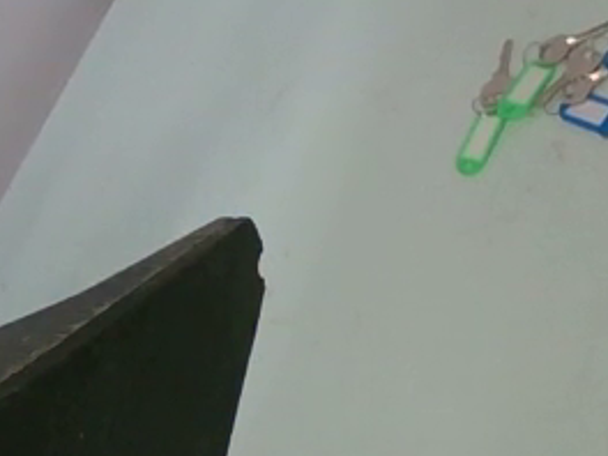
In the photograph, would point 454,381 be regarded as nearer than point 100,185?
Yes

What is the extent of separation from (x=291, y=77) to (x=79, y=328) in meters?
0.678

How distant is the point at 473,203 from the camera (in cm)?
59.2

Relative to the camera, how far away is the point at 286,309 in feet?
2.130

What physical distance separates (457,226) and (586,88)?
4.50 inches

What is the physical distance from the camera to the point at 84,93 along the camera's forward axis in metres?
0.956

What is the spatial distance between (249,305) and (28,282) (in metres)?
0.724

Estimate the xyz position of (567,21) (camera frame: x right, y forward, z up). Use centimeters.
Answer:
(16.9, 61.7, 13.3)

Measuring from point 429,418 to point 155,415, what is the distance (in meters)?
0.437

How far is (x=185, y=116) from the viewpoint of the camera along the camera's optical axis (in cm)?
83.4

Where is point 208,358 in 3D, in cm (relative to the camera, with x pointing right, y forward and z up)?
(-1.1, 13.4, -1.6)

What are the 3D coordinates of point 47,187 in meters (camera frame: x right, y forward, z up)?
(-0.207, 0.906, 0.037)

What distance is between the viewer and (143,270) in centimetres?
12.4

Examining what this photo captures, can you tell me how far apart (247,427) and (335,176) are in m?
0.171

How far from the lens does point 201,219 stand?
0.752m

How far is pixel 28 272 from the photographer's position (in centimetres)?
85.7

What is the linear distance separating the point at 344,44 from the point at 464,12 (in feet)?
0.347

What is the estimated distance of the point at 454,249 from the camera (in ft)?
1.919

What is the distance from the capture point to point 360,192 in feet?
2.169
